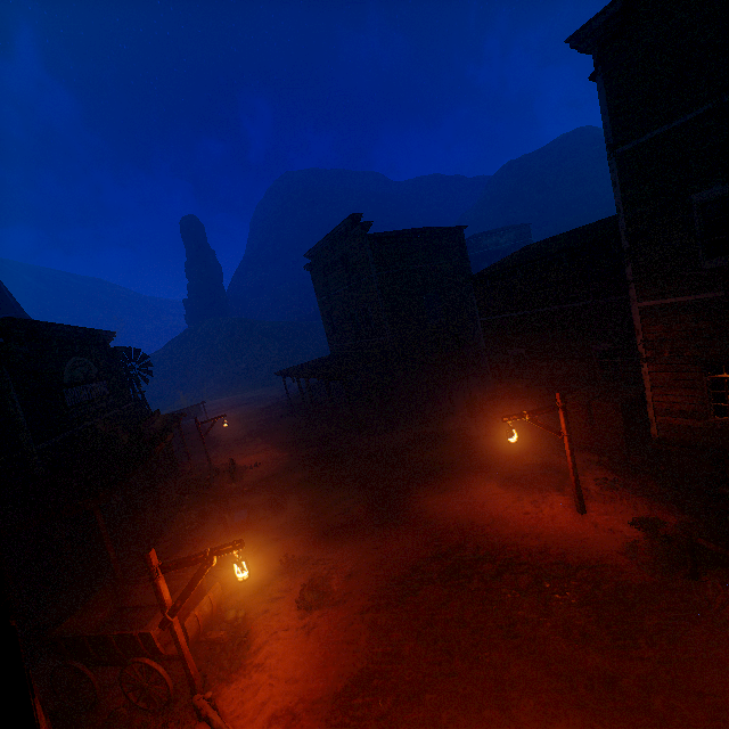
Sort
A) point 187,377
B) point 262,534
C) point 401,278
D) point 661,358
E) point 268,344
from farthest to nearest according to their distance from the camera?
1. point 187,377
2. point 268,344
3. point 401,278
4. point 262,534
5. point 661,358

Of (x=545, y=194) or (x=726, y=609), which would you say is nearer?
(x=726, y=609)

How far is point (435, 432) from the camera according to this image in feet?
61.4

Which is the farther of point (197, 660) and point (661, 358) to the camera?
point (661, 358)

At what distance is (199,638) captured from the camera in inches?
305

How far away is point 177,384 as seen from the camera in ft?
235

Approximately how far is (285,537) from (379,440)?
325 inches

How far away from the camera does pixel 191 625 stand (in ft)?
23.7

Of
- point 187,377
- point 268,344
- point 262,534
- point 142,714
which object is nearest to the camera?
point 142,714

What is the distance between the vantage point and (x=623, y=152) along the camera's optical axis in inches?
366

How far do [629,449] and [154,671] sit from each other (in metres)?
14.3

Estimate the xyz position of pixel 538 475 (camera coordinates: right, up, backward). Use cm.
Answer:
(582, -372, -1220)

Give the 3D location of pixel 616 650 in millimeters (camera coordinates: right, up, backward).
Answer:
(4256, -4832, -6148)

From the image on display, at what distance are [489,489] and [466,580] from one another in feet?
13.5

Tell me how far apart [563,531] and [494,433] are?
712cm

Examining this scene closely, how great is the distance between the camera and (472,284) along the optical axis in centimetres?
1858

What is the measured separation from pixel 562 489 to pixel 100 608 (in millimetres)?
12673

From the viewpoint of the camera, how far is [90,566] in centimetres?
1059

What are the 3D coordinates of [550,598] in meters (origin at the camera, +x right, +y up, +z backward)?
(3.81, -4.79, -7.45)

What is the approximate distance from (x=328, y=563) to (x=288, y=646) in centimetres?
258

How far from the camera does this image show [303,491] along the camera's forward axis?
611 inches

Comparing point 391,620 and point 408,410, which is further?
point 408,410

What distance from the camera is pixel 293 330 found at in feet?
226
